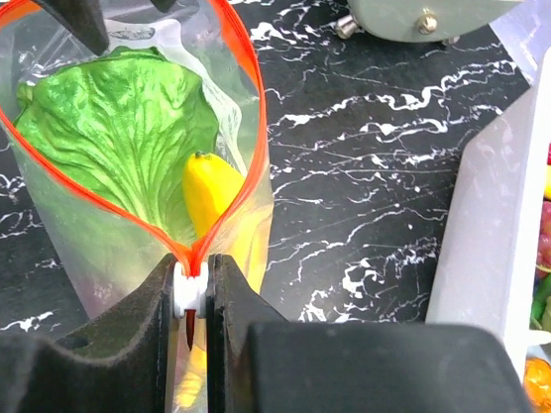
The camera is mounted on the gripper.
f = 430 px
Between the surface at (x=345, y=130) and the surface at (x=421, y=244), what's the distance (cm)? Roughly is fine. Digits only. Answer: 15
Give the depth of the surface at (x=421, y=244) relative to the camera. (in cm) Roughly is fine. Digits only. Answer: 48
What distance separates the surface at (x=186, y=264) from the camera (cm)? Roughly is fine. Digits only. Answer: 13
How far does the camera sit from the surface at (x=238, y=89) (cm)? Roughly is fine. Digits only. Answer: 21
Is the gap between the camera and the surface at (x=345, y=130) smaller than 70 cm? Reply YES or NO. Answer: YES
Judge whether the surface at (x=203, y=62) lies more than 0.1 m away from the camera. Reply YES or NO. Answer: YES
